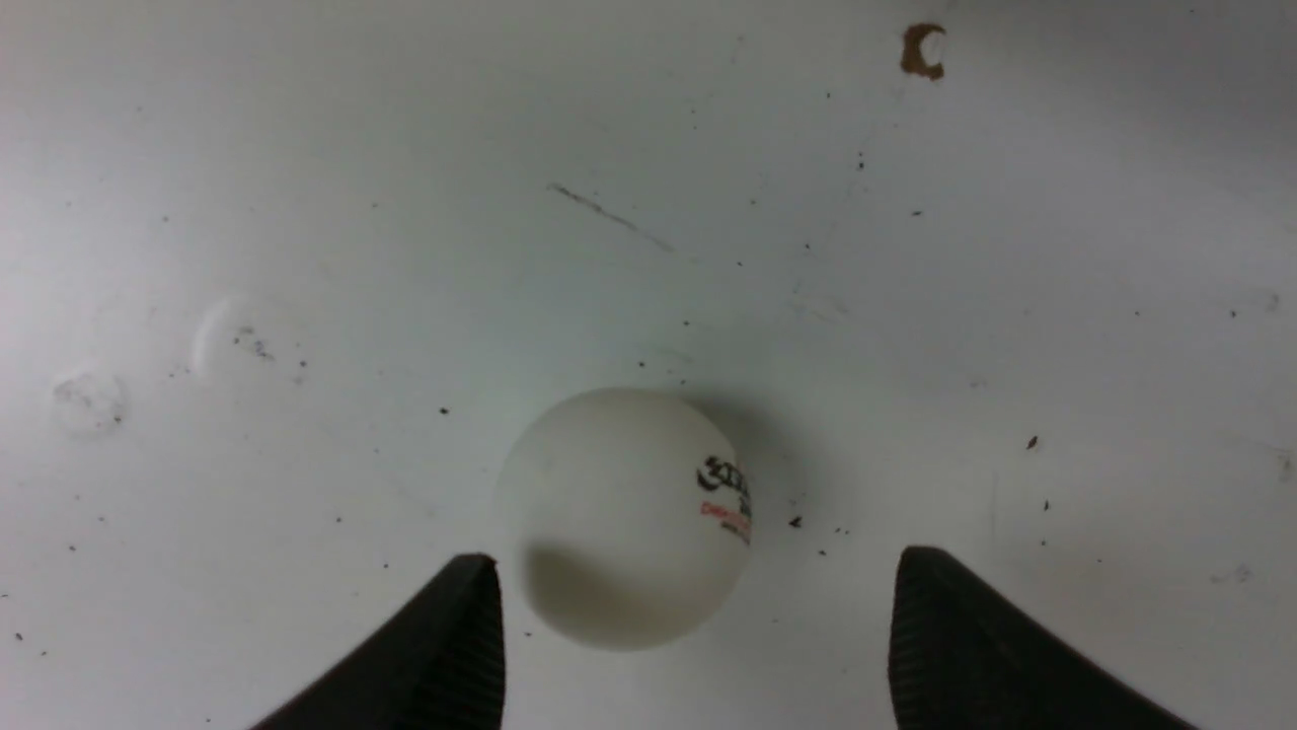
> Looking at the picture, what's the actual width of the marked ball at pixel (623, 517)?
approx. 1.4 inches
